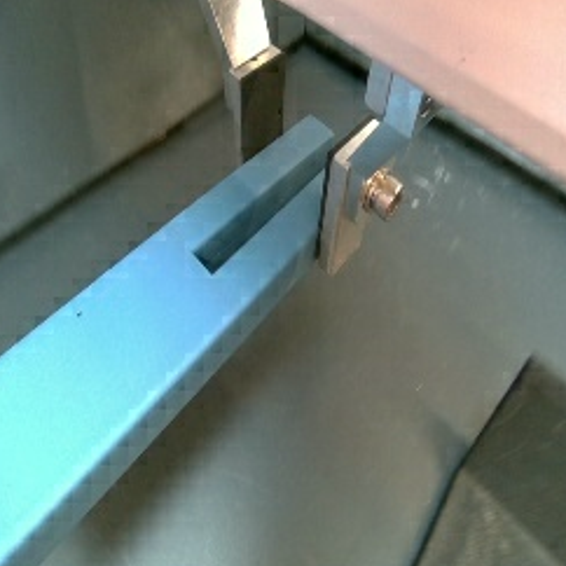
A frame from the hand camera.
### How far is the point at x=410, y=52 away from the point at x=87, y=40 (mm)?
195 mm

### The point at x=87, y=40 — depth (mm)?
195 mm

### Tell which is farther away: the point at x=12, y=351 or the point at x=447, y=223.
the point at x=447, y=223

### What's nearer the camera in this picture, the point at x=410, y=52 or the point at x=17, y=31?
the point at x=410, y=52

